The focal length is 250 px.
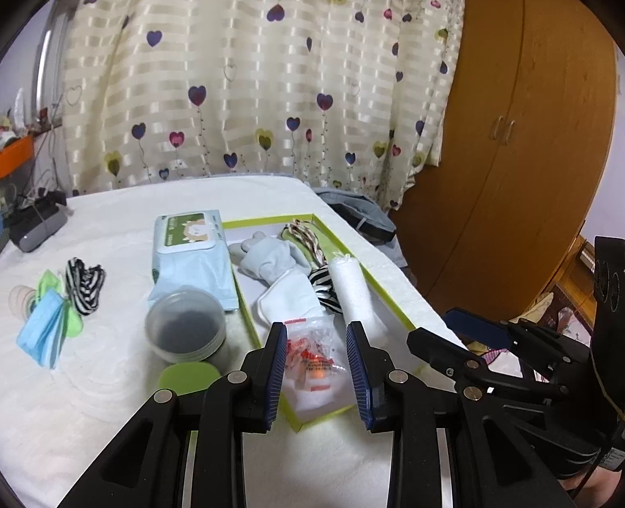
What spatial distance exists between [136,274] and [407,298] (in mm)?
367

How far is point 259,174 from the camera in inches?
23.19

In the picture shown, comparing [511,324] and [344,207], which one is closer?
[511,324]

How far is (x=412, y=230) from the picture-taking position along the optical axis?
3.555ft

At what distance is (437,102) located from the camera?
76.3 centimetres

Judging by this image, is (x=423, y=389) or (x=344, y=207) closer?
(x=423, y=389)

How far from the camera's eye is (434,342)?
0.127m

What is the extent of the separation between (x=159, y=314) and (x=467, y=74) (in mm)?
1153

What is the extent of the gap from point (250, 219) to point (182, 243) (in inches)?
5.31

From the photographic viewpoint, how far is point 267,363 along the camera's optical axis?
0.088 m

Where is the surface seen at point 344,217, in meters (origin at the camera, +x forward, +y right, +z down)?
(0.754, 0.097, -0.112)

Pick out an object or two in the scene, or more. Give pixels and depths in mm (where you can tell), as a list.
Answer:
- zebra-striped cloth (326,287): 262 mm
- blue mask (42,328)
- striped sock (84,285)
- clear round jar (186,323)
- rolled white towel (358,291): 242 mm
- wipes pack (192,248): 226 mm

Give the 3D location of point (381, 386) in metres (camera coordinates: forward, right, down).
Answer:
(0.074, 0.023, 0.045)

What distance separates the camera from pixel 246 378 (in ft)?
0.249

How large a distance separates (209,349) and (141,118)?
653 mm

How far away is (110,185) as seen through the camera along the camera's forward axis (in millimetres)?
502

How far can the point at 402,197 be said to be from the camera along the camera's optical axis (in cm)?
100.2

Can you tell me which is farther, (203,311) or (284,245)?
(284,245)
